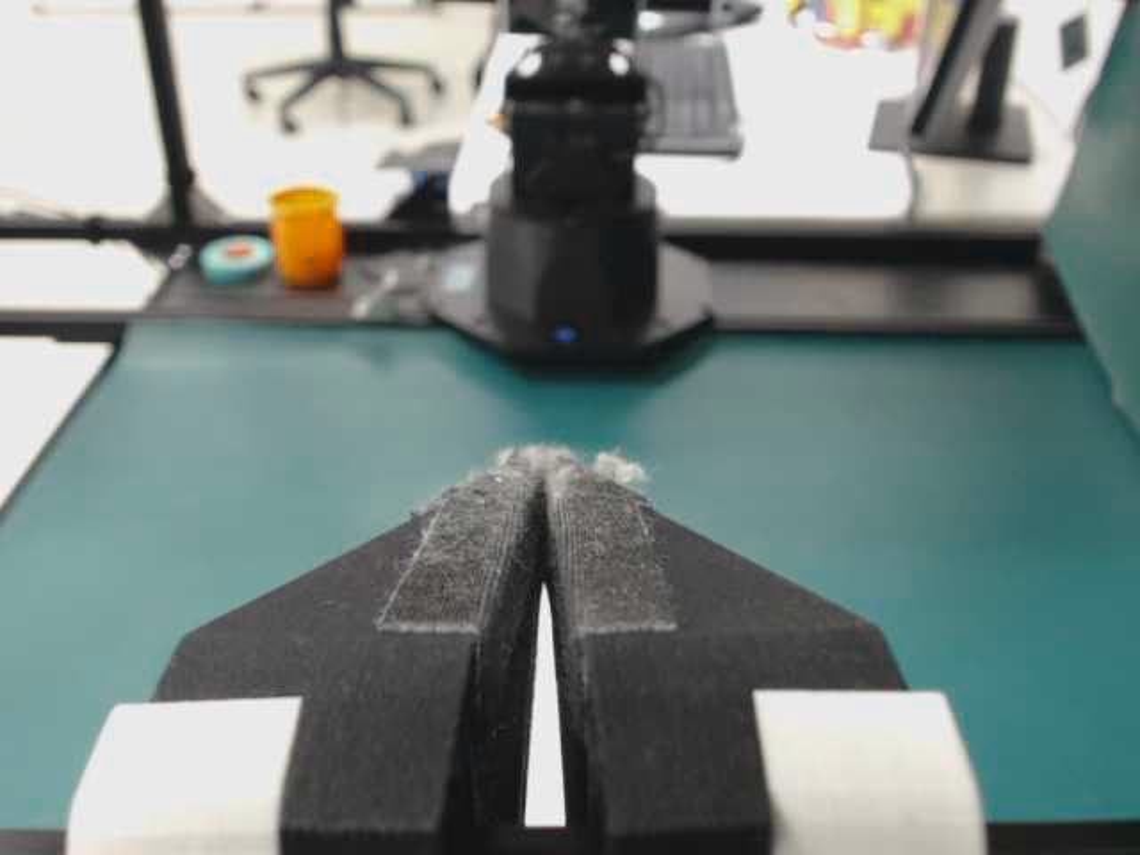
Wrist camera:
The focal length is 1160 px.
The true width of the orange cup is 2.0 inches.
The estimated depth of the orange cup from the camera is 33.3 inches.
